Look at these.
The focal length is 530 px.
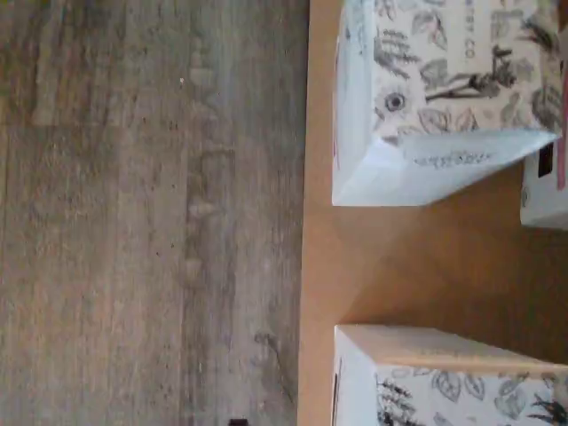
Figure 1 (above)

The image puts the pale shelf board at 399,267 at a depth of 358 millimetres.
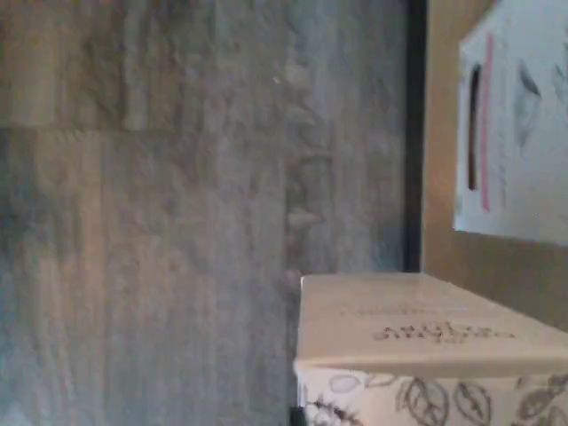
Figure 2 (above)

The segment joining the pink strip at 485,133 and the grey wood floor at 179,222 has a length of 240 millimetres.
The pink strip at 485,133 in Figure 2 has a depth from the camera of 290 millimetres.
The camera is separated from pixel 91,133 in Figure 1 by 435 millimetres.
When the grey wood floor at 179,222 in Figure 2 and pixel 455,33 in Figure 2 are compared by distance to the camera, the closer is pixel 455,33 in Figure 2.
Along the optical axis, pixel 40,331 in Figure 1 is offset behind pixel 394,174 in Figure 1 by 191 millimetres.
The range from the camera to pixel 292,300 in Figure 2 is 427 millimetres.
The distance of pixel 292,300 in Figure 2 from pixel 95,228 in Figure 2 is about 165 millimetres.
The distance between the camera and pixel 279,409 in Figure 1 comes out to 420 millimetres.
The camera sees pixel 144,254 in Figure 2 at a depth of 424 millimetres.
